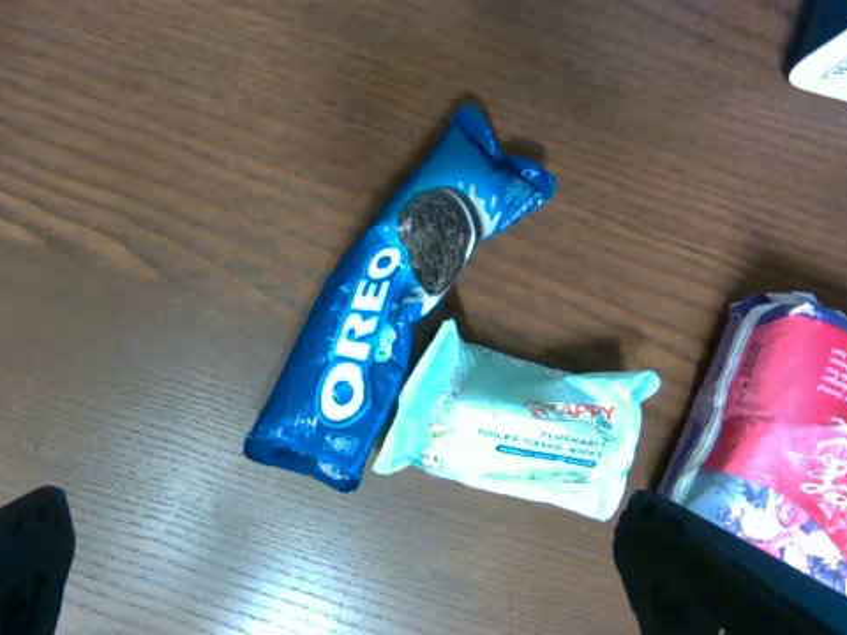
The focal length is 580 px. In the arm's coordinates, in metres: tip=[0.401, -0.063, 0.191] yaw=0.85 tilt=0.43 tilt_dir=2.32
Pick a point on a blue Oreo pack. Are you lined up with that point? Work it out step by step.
Blue Oreo pack: at (389, 302)
Where the gripper would land: (323, 379)
Error right in the image ~ 0.030 m
Error up in the image ~ 0.036 m
Image right, in the arm's axes = (cos(yaw), sin(yaw)) = (cos(0.85), sin(0.85)) = (0.660, 0.751)
Image up, in the arm's axes = (-sin(yaw), cos(yaw)) = (-0.751, 0.660)
Move = error right * image right + error up * image up = 0.030 * (0.660, 0.751) + 0.036 * (-0.751, 0.660) = (-0.007, 0.046) m
Target = tip + move = (0.401, -0.063) + (-0.007, 0.046) = (0.394, -0.017) m
Distance to move = sqrt((-0.007)**2 + 0.046**2) = 0.047 m
Lined up (within 0.02 m)? 0.047 >= 0.02, so no
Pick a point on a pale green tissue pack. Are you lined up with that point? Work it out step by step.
Pale green tissue pack: at (523, 425)
Where the gripper would land: (323, 379)
Error right in the image ~ 0.092 m
Error up in the image ~ -0.019 m
Image right, in the arm's axes = (cos(yaw), sin(yaw)) = (cos(0.85), sin(0.85)) = (0.660, 0.751)
Image up, in the arm's axes = (-sin(yaw), cos(yaw)) = (-0.751, 0.660)
Move = error right * image right + error up * image up = 0.092 * (0.660, 0.751) + (-0.019) * (-0.751, 0.660) = (0.075, 0.057) m
Target = tip + move = (0.401, -0.063) + (0.075, 0.057) = (0.476, -0.006) m
Distance to move = sqrt(0.075**2 + 0.057**2) = 0.094 m
Lined up (within 0.02 m)? 0.094 >= 0.02, so no
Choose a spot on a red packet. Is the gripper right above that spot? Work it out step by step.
Red packet: at (807, 424)
Where the gripper would land: (323, 379)
Error right in the image ~ 0.202 m
Error up in the image ~ -0.013 m
Image right, in the arm's axes = (cos(yaw), sin(yaw)) = (cos(0.85), sin(0.85)) = (0.660, 0.751)
Image up, in the arm's axes = (-sin(yaw), cos(yaw)) = (-0.751, 0.660)
Move = error right * image right + error up * image up = 0.202 * (0.660, 0.751) + (-0.013) * (-0.751, 0.660) = (0.143, 0.143) m
Target = tip + move = (0.401, -0.063) + (0.143, 0.143) = (0.544, 0.080) m
Distance to move = sqrt(0.143**2 + 0.143**2) = 0.202 m
Lined up (within 0.02 m)? 0.202 >= 0.02, so no
